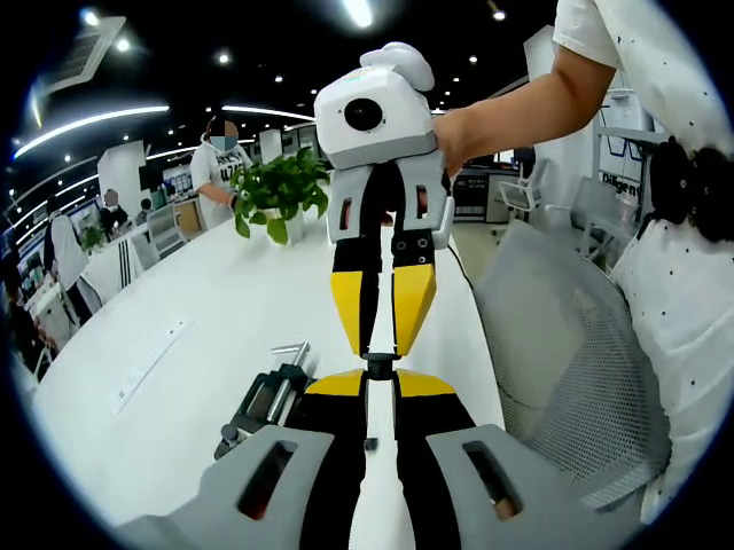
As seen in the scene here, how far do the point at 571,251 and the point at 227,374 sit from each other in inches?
21.08

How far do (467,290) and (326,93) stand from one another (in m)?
0.431

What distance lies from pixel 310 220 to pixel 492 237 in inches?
81.94

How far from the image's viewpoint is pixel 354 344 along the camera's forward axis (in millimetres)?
137

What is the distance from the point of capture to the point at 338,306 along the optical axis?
5.71 inches

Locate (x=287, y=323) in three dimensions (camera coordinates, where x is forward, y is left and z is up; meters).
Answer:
(0.412, 0.161, -0.103)

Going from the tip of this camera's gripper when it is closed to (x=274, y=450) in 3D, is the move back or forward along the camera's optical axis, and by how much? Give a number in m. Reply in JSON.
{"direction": "back", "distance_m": 0.066}

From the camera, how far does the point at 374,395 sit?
10.81 inches

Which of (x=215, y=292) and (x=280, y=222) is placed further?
(x=280, y=222)

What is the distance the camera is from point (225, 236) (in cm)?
94.5

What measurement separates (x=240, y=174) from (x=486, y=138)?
704 millimetres

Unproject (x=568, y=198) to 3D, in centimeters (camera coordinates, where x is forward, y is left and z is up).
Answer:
(162.5, -174.1, 61.9)

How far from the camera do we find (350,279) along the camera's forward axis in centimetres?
14.6

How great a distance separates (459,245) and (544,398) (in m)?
2.161

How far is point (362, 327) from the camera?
139mm

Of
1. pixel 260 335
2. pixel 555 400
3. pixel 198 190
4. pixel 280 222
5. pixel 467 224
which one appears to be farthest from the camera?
pixel 467 224

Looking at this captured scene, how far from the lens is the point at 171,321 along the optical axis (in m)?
0.412

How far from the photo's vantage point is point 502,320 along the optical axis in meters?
0.322

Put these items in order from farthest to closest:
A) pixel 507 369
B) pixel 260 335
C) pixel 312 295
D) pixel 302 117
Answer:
1. pixel 302 117
2. pixel 312 295
3. pixel 260 335
4. pixel 507 369

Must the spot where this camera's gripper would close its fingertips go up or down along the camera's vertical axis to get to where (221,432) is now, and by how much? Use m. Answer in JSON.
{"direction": "down", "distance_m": 0.106}

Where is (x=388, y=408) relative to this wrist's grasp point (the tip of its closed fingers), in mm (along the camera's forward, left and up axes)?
(140, -11, -111)

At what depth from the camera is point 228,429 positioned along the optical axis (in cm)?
16.4

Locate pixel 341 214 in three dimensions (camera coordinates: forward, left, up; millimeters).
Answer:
(166, 24, 37)

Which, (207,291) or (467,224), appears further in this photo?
(467,224)

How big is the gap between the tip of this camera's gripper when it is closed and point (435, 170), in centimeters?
13.4

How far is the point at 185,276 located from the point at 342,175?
74.8 cm

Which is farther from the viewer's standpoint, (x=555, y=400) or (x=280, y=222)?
(x=280, y=222)
